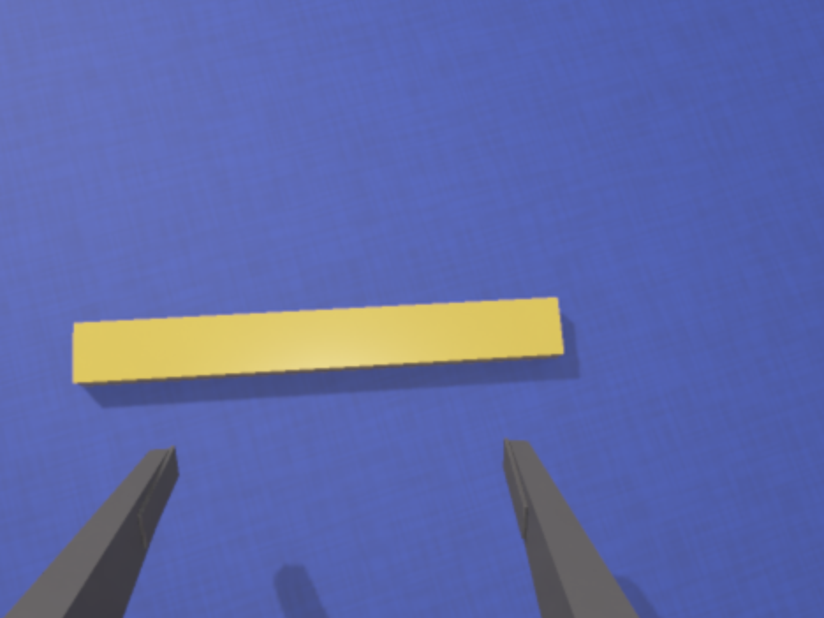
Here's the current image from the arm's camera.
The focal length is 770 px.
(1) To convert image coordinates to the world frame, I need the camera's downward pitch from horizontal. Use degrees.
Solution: around 75 deg
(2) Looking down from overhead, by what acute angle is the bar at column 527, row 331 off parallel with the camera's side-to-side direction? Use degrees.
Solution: around 4 deg
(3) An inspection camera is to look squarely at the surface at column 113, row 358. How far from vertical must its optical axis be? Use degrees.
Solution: around 0 deg
